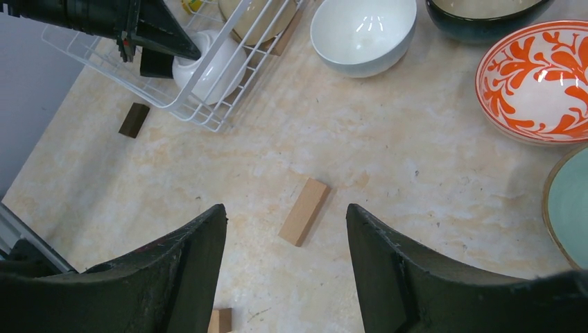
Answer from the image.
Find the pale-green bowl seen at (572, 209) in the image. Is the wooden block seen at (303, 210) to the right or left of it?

left

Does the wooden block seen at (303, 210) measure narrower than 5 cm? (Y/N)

Y

